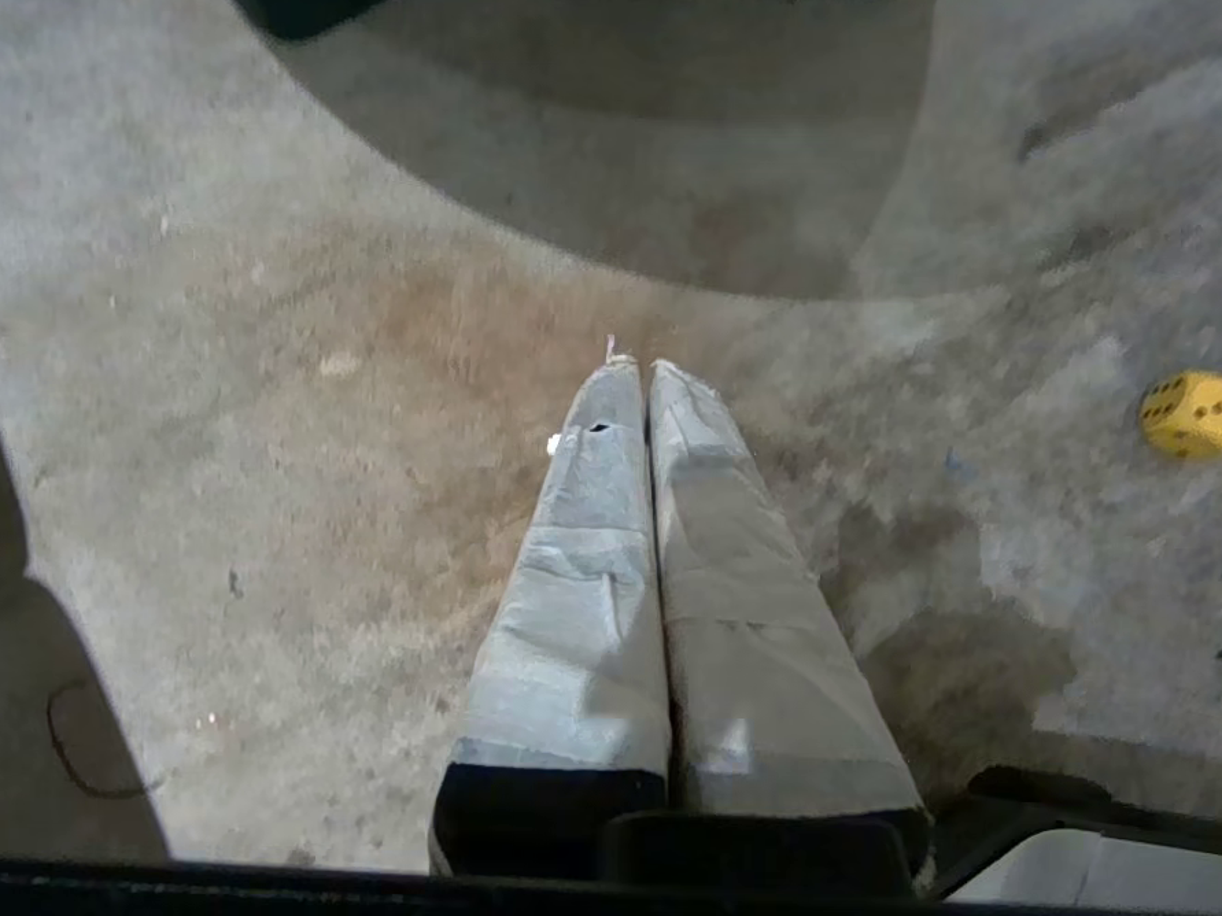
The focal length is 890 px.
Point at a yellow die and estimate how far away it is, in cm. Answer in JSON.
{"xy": [1193, 406], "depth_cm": 62.6}
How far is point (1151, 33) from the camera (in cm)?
74.5
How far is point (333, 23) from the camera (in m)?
0.690
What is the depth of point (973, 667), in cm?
63.0
